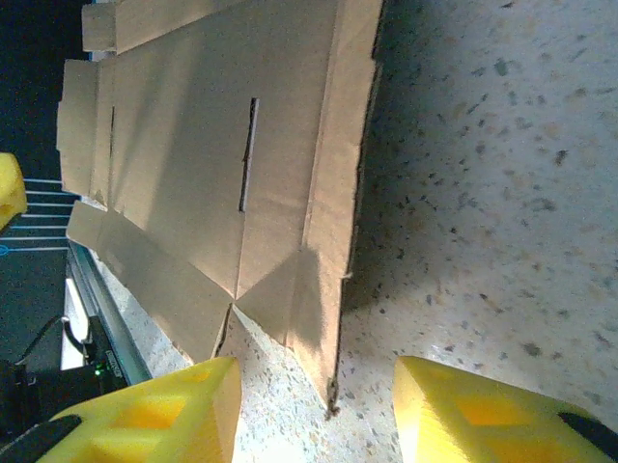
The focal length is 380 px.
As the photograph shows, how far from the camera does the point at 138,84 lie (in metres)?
0.330

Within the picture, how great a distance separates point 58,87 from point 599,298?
2.127 ft

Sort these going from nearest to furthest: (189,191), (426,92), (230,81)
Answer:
(426,92)
(230,81)
(189,191)

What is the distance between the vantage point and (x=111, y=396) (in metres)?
0.070

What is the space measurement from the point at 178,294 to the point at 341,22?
0.668 ft

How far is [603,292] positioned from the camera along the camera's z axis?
0.084 meters

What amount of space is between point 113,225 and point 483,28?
38.6 centimetres

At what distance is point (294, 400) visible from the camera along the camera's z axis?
16.7 centimetres

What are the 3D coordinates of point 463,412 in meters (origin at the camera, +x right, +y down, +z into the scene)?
(0.028, 0.032, 0.068)

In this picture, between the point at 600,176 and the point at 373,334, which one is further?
the point at 373,334

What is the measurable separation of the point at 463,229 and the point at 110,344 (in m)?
0.418

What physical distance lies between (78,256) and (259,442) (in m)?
0.487

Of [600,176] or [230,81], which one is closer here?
[600,176]

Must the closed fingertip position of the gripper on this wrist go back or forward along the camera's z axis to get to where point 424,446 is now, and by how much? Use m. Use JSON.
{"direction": "back", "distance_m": 0.023}

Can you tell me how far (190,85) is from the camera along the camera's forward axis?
9.77 inches

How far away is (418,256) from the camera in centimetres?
12.0

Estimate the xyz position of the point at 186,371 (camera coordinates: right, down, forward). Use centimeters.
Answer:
(-2.7, 3.0, 8.1)

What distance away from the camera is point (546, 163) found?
0.092 meters

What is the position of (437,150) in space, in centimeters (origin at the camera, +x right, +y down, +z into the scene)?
(3.9, -2.6, 11.4)

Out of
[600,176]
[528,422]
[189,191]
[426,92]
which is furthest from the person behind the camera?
[189,191]

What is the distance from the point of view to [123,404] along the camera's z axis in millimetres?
68

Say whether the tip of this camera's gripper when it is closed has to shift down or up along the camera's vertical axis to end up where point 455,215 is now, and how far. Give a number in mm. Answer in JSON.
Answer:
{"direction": "up", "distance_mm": 40}

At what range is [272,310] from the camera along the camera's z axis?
7.02 inches

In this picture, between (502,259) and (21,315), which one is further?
(21,315)

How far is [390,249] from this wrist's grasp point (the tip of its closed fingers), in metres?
0.053

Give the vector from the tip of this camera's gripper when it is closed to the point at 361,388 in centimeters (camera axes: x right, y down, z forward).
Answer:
(1.7, 2.2, 4.5)
